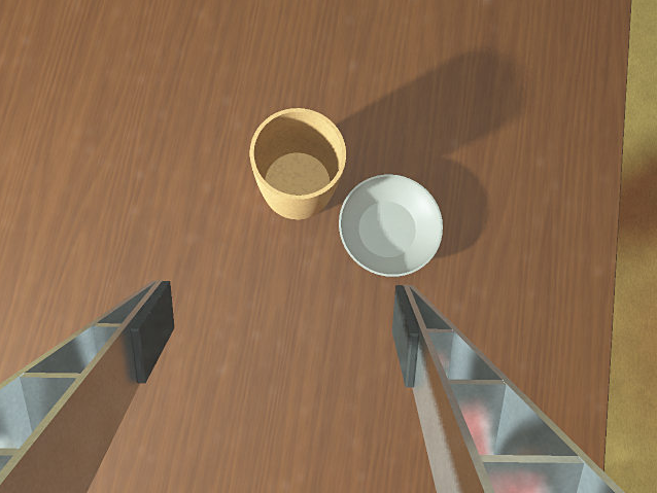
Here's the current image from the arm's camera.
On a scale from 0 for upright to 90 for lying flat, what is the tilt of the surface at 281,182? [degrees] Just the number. 90
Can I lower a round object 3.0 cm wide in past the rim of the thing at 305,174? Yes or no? Yes.
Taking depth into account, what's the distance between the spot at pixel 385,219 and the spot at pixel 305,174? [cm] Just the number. 7.8
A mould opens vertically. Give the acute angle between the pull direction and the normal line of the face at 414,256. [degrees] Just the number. 39
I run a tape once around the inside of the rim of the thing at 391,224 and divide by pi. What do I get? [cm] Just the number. 8.2
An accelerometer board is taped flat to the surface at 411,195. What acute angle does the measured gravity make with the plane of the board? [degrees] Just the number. 48
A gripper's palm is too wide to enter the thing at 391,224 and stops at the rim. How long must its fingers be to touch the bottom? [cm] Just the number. 1.7
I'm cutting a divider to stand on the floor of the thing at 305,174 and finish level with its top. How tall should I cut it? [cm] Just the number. 7.1
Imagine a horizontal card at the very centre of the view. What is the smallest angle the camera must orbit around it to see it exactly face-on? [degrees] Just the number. 12
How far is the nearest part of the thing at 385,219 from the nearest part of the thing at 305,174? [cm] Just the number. 1.1
